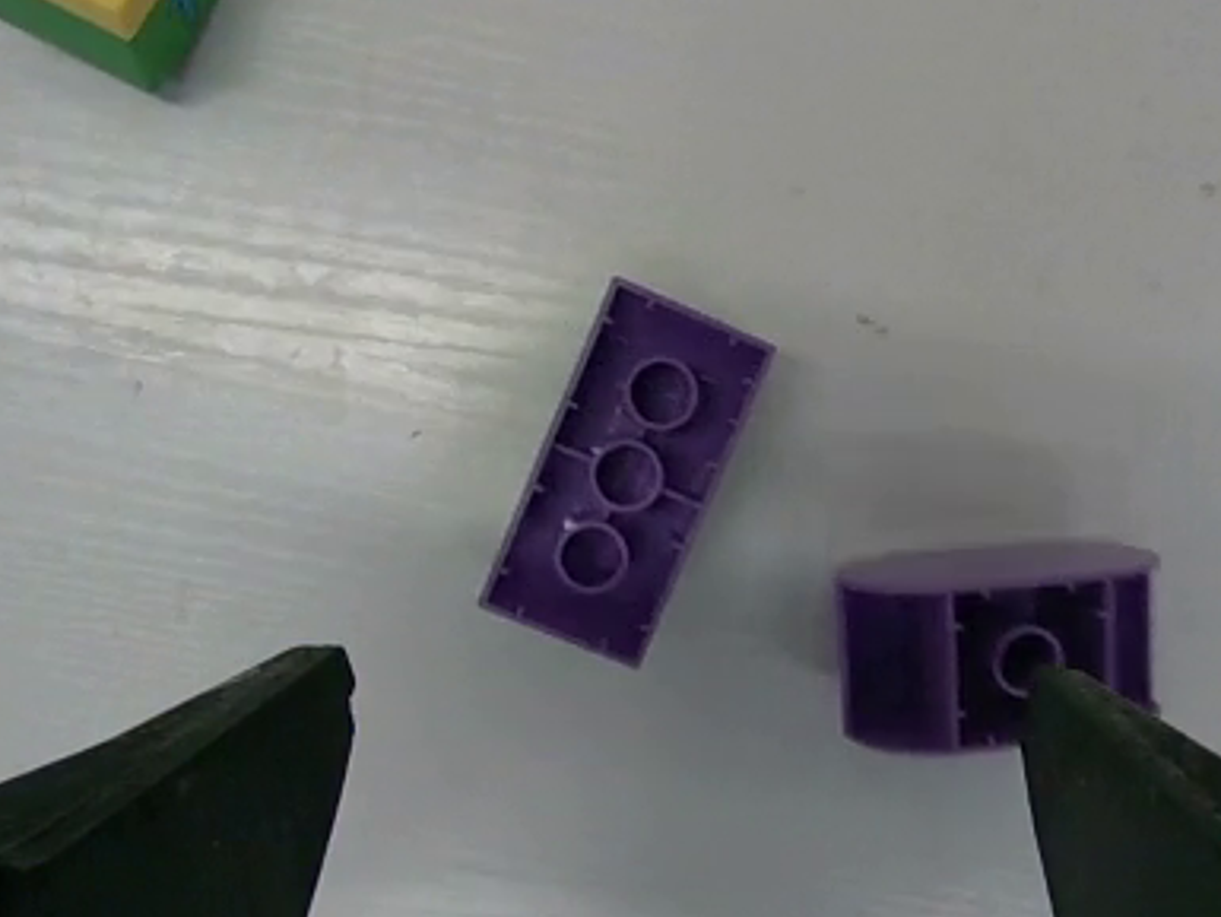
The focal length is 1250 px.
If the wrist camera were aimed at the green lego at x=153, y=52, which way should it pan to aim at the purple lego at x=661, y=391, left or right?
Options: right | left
right

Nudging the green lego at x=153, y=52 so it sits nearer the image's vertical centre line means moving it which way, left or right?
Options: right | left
right

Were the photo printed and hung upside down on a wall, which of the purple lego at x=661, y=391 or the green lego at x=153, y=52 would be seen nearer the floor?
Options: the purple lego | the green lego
the green lego

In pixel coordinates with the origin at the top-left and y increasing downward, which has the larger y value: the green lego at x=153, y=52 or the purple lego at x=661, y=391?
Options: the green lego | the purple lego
the purple lego

